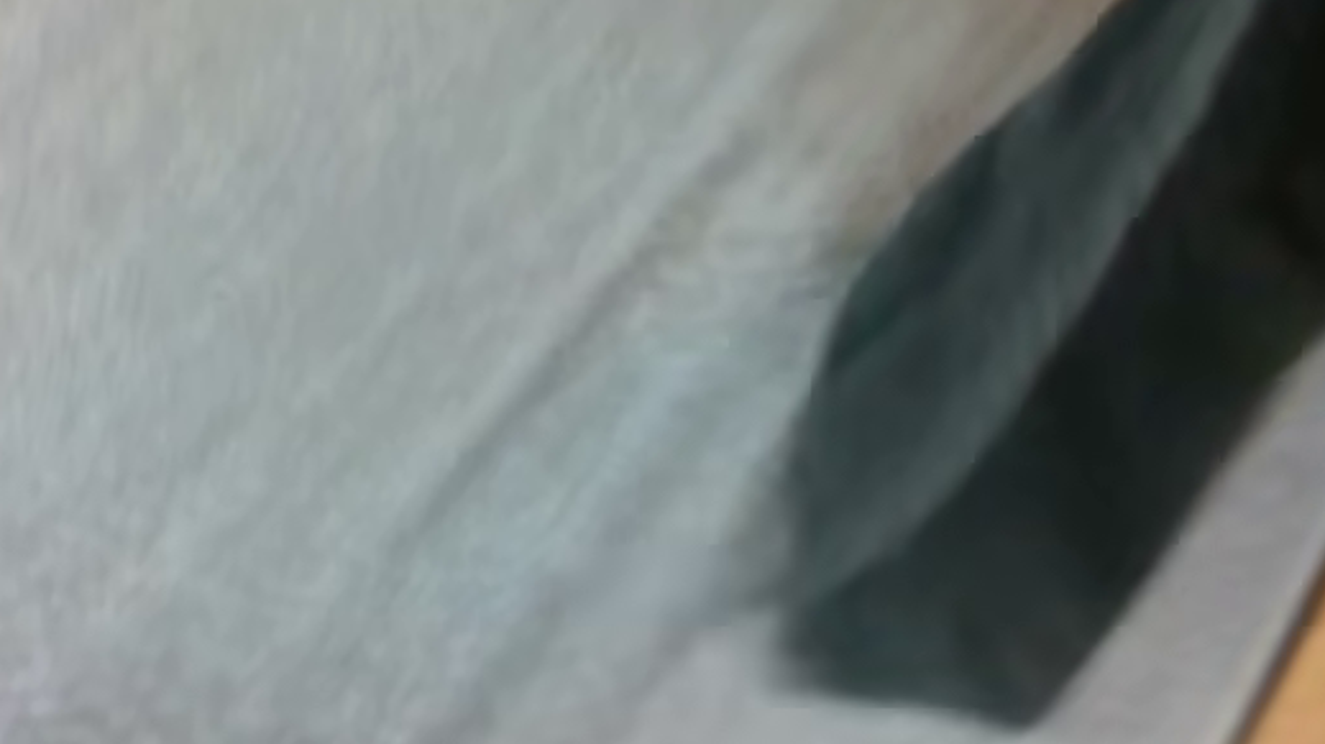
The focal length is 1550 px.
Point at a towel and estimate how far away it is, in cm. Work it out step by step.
Position in the image: (1057, 448)
Edges: (993, 127), (1289, 367)
Apparent span = sqrt((1289 - 993)**2 + (367 - 127)**2) = 381 px
Actual span ~ 10.6 cm
Depth = focal length * actual span / apparent span = 1550 * 10.6 / 381 = 43.1 cm
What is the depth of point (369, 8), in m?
0.422
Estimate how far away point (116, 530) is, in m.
0.373
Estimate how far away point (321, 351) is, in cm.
39.3
